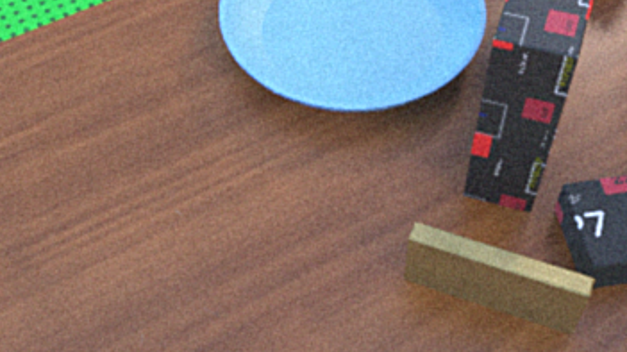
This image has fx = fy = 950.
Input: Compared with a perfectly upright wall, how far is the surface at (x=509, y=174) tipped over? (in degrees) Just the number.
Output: 0
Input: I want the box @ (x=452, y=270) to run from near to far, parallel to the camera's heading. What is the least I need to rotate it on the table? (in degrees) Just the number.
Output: 67
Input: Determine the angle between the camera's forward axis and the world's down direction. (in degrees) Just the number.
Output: 37
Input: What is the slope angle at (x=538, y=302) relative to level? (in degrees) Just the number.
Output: 90
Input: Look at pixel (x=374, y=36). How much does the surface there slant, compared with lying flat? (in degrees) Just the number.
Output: 0
